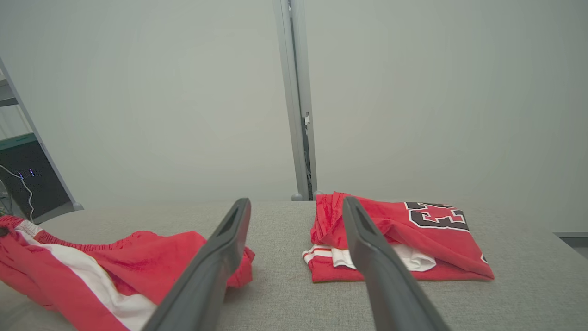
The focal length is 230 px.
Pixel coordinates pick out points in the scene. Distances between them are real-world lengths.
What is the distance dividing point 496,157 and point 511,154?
37 millimetres

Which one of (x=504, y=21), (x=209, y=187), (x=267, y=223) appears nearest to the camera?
(x=267, y=223)

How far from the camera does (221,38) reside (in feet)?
2.087

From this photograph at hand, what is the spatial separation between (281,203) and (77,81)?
0.827 meters

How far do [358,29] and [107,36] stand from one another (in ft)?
2.413

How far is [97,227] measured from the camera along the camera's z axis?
461 mm

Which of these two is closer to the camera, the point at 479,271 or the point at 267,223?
the point at 479,271

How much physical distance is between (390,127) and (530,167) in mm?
408

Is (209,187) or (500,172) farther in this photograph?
(209,187)

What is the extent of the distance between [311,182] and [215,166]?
331 mm

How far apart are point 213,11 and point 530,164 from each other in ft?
3.202

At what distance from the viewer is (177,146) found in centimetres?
78.1

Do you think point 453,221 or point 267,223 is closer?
point 453,221

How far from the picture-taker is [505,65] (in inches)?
21.61

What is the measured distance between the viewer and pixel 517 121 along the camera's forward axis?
589mm

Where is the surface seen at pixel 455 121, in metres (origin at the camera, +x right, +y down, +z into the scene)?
(0.442, -0.120, 0.622)

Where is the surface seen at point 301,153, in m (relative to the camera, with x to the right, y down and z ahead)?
(0.026, -0.040, 0.738)

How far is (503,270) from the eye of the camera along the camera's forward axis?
0.259 m

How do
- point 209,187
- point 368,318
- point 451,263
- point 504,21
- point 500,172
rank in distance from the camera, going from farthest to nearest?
point 209,187, point 500,172, point 504,21, point 451,263, point 368,318

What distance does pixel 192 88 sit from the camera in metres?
0.700

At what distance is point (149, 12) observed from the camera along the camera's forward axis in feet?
2.071

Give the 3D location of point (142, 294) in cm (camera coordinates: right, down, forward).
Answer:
(-14.8, 12.7, 22.1)

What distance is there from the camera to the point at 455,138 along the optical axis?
2.095ft
